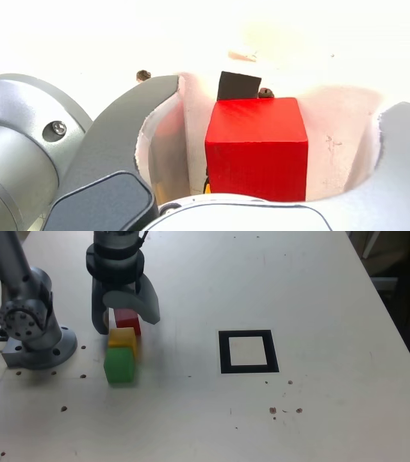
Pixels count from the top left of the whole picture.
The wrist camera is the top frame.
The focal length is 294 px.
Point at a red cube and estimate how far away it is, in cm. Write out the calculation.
Location: (257, 149)
Edges: (205, 149), (307, 149)
Size in pixels = 307 − 205 = 102 px
True size ≈ 3.9 cm
Distance = focal length × true size / size in pixels = 294 × 3.9 / 102 = 11.2 cm
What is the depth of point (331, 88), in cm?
13.9
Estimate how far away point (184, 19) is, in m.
0.140
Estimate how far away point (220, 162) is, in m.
0.120
